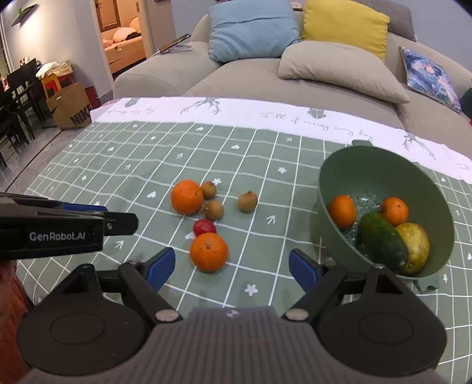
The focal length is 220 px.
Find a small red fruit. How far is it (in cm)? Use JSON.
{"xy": [202, 226], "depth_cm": 26.7}
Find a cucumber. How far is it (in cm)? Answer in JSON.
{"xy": [384, 247], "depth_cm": 15.6}
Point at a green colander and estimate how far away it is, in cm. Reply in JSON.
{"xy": [369, 174], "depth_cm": 28.3}
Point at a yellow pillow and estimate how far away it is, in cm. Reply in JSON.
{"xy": [332, 28], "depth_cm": 72.3}
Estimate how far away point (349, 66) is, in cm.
54.5
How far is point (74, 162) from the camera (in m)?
0.432
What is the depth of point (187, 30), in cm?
118.1
